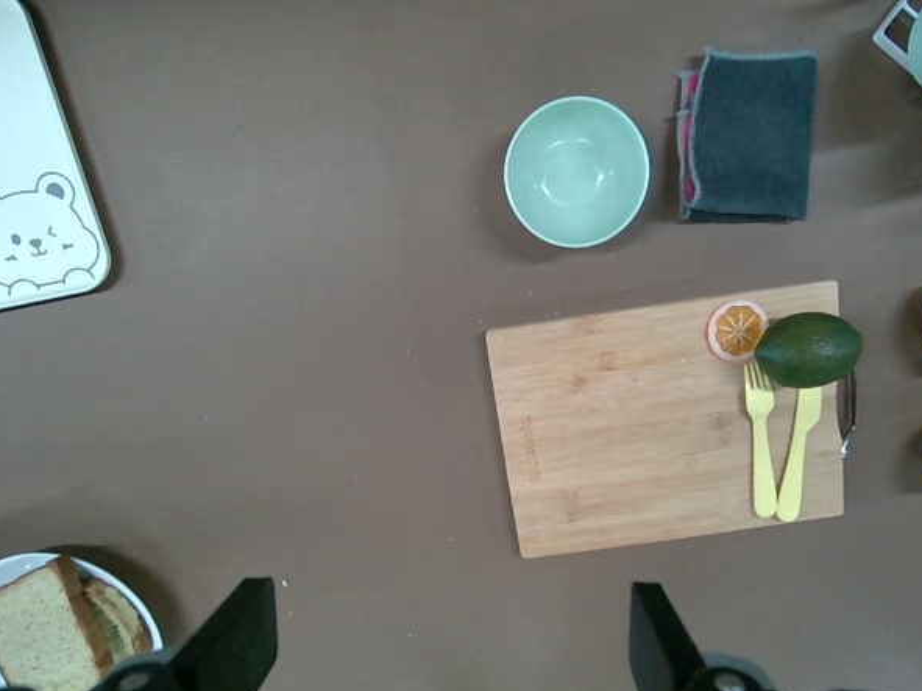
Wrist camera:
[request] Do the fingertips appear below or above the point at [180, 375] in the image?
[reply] Below.
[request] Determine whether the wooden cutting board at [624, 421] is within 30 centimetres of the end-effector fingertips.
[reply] No.
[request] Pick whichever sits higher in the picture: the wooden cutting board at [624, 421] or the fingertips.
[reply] The wooden cutting board at [624, 421].
